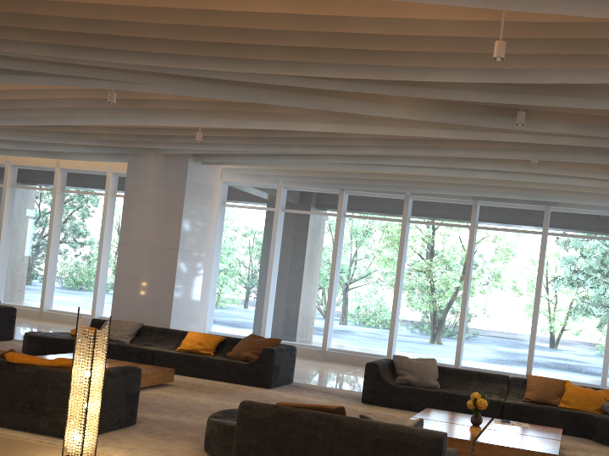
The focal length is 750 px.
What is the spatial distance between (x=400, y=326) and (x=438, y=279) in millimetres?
1219

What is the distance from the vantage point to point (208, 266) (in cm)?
1493

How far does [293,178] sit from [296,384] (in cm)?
558

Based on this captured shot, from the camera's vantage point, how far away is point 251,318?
16.1m

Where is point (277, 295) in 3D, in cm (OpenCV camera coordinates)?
(-57, 144, 1597)

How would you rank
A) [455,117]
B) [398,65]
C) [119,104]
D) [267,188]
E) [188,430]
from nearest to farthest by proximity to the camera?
1. [398,65]
2. [188,430]
3. [455,117]
4. [119,104]
5. [267,188]

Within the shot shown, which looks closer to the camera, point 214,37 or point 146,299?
point 214,37

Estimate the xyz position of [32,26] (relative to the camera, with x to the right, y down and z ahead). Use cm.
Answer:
(-253, -188, 754)

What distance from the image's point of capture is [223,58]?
7458 millimetres

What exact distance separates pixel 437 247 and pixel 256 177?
4143 millimetres

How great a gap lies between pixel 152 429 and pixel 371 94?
412 cm

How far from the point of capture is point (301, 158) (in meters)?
12.5

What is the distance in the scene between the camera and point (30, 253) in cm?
1828

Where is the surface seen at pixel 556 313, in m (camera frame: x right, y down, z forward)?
(4.80, 1.62, 13.88)

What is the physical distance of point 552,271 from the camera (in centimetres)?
1399

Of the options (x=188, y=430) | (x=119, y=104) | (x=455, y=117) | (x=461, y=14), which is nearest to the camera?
(x=461, y=14)

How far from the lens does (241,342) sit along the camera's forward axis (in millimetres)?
11340

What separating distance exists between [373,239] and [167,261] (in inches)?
163

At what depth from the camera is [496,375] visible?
10093mm

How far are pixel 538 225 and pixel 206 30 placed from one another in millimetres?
9023

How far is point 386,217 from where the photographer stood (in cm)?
1529

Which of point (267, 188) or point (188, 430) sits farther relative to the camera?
point (267, 188)

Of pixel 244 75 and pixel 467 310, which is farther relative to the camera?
pixel 467 310
